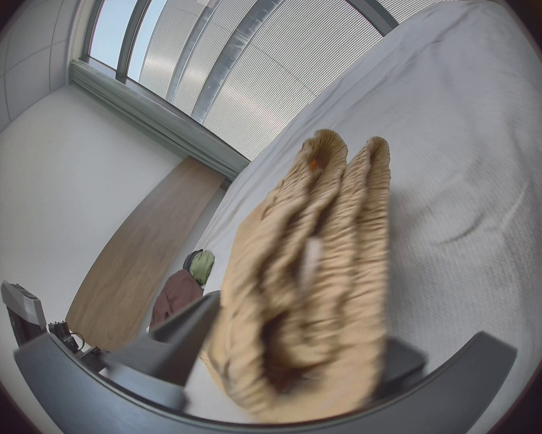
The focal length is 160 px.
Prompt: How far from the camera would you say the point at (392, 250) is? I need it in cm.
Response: 8.9 centimeters

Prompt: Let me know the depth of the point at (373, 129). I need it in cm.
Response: 16.9 centimeters

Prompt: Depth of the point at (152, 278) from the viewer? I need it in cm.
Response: 71.1 centimeters

